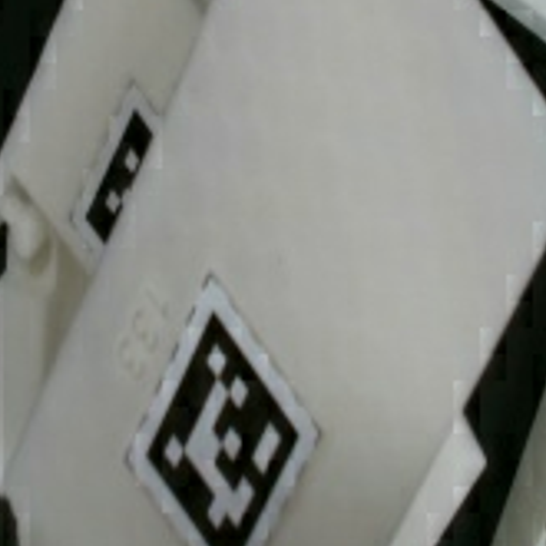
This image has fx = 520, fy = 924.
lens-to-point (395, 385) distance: 0.089 m.
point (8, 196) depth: 0.122 m.
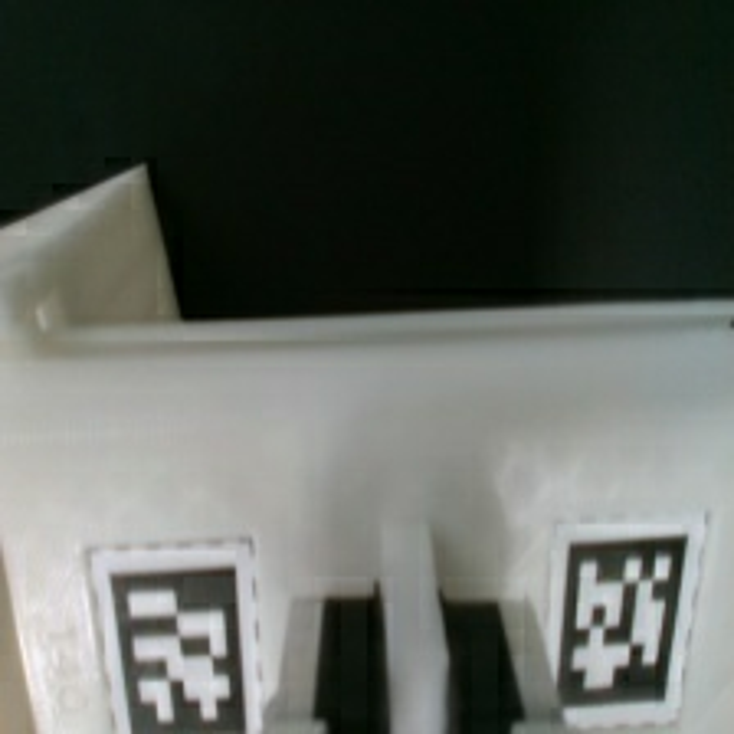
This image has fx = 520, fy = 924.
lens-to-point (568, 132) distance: 0.129 m.
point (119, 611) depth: 0.108 m.
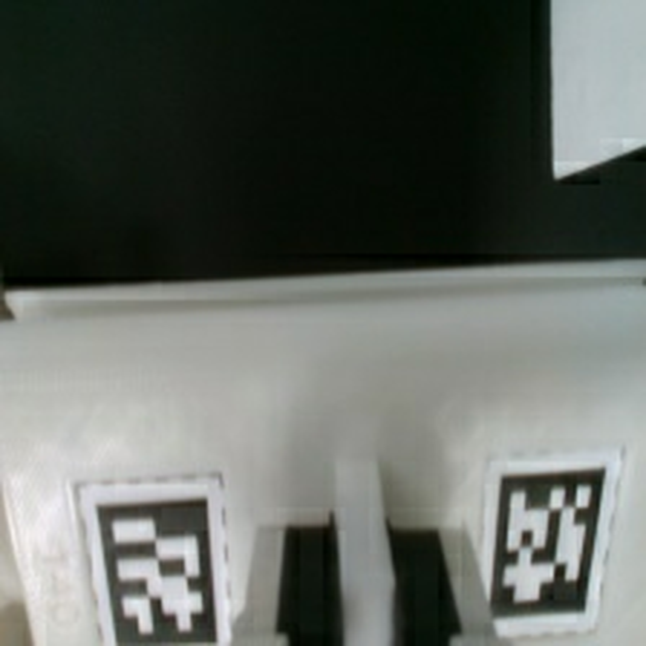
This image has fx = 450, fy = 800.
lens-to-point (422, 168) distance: 0.136 m.
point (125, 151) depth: 0.130 m.
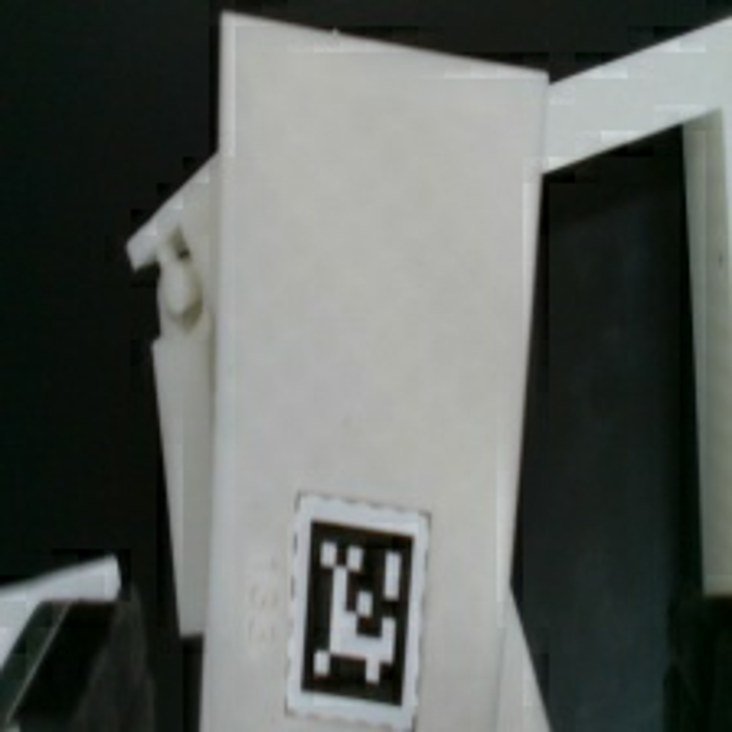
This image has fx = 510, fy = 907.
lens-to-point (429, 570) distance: 0.100 m.
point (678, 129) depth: 0.258 m.
